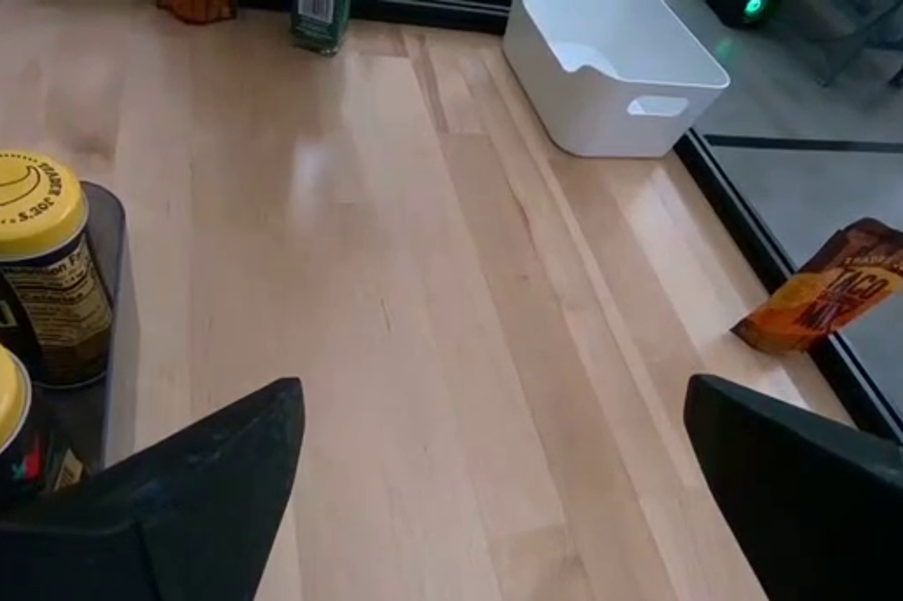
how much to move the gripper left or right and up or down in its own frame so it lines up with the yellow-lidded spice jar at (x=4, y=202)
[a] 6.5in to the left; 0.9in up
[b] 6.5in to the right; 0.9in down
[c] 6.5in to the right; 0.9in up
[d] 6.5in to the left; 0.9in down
a
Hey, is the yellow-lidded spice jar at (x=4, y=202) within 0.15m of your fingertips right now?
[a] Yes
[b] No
b
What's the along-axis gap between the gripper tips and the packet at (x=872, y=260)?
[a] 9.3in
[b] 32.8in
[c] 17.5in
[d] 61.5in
a
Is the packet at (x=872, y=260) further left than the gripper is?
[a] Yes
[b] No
b
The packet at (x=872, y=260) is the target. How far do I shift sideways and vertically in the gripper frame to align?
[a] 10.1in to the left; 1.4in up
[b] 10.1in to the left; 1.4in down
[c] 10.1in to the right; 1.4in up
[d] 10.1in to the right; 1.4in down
d
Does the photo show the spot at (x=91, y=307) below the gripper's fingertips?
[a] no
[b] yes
a
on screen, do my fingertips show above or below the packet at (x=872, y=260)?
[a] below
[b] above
a
